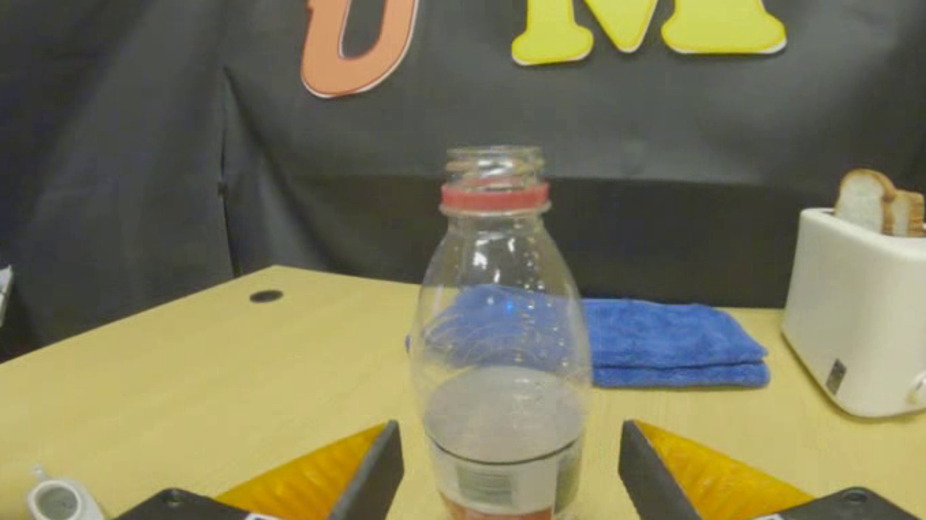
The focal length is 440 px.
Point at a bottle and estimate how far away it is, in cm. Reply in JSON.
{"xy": [496, 336], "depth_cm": 11.3}
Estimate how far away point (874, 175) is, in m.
0.29
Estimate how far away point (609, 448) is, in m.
0.28
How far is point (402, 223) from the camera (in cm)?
67.1
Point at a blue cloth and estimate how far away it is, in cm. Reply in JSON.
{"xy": [660, 343], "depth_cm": 38.6}
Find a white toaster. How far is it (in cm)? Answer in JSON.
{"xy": [885, 295], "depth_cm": 22.6}
